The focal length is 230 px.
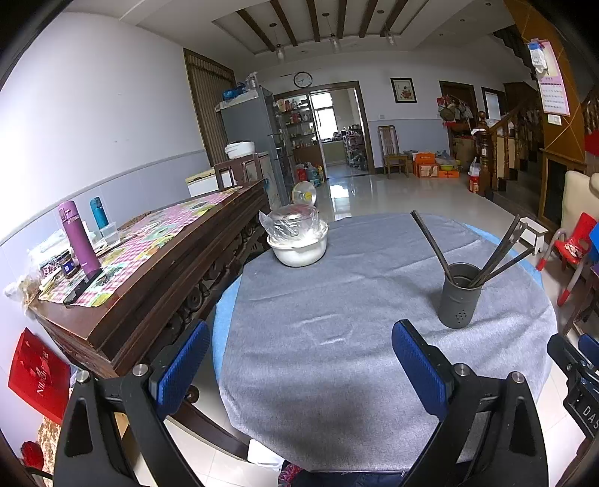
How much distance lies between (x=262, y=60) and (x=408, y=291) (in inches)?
184.83

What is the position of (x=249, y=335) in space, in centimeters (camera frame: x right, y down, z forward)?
(-10.5, 16.6, 46.6)

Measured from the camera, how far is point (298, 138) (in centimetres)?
426.6

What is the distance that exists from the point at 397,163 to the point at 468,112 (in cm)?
238.8

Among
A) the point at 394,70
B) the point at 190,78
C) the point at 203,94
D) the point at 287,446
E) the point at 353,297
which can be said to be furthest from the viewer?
the point at 394,70

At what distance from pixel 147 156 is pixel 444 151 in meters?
5.15

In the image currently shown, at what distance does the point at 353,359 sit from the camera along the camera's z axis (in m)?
0.36

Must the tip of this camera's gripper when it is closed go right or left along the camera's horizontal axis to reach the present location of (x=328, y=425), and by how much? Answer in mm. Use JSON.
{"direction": "right", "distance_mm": 43}

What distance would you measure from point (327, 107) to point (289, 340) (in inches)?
194.99

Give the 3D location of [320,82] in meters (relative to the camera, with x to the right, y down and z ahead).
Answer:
(0.432, -3.459, 3.598)

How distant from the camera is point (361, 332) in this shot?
0.41 m

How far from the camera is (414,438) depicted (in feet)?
0.68

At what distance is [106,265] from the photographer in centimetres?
48.1

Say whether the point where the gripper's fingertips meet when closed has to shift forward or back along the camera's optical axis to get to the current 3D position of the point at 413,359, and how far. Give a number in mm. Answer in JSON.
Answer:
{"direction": "back", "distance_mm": 44}

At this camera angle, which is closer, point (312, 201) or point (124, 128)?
point (124, 128)

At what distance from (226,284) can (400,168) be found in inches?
179.26

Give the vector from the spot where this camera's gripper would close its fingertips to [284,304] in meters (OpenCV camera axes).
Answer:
(-0.033, 0.075, 0.408)

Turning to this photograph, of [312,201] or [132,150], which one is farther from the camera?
[312,201]

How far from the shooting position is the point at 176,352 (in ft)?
0.27

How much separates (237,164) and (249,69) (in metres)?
3.40

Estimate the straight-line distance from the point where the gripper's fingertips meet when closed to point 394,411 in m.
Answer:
0.26

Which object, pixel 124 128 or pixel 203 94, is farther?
pixel 203 94

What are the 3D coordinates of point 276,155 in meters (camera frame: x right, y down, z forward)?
(-0.295, -1.339, 2.819)

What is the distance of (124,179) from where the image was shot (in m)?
1.22

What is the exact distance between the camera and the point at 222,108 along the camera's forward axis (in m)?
2.52

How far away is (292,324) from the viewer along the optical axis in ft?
1.55

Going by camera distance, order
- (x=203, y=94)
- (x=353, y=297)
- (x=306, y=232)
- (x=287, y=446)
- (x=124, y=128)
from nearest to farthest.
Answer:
(x=287, y=446), (x=353, y=297), (x=306, y=232), (x=124, y=128), (x=203, y=94)
